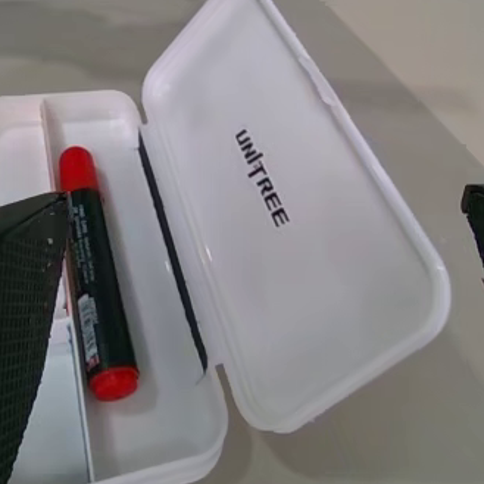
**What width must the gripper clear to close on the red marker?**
18mm.

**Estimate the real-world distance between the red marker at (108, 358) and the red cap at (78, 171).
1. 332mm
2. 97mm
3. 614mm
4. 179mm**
2

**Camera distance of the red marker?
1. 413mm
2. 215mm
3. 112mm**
2

